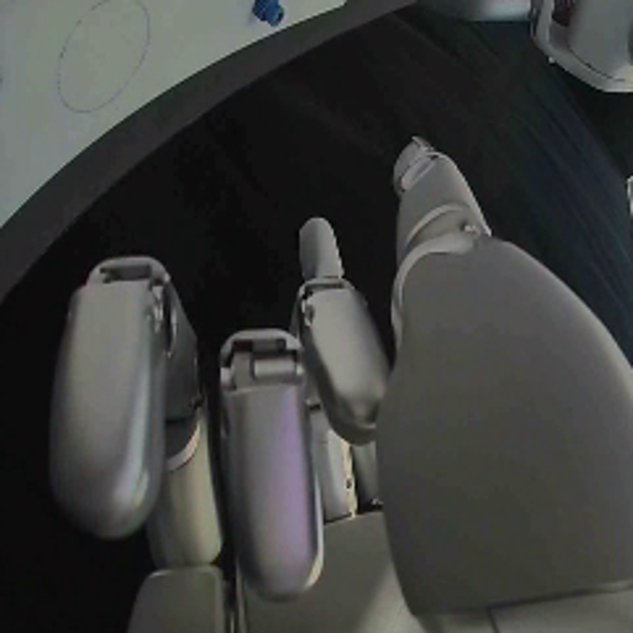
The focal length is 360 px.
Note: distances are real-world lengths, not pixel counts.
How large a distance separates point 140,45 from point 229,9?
8.3 centimetres

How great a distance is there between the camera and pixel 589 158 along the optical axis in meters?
1.517

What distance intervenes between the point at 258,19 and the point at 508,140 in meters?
1.126

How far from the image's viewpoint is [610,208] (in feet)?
4.805

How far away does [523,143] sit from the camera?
1140 mm

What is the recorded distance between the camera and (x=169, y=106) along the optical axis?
29.4 cm

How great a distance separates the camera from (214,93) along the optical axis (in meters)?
0.338

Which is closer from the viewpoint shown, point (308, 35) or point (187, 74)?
point (187, 74)

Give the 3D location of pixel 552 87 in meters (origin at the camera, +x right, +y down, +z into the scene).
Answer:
(1.310, -1.090, 1.558)

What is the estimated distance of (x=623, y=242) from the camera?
4.669ft

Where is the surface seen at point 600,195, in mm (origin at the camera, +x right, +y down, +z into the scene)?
(1490, -532, 1429)

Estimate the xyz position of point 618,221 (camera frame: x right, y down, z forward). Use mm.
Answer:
(1687, -439, 1476)

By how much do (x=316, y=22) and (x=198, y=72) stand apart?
18.6cm

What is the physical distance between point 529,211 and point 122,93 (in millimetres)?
1164

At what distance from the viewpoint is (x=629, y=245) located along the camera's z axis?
1470mm

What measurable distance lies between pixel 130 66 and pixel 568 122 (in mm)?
2144

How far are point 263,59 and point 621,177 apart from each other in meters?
2.710

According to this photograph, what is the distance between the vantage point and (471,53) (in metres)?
1.159

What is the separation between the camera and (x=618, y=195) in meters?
1.623
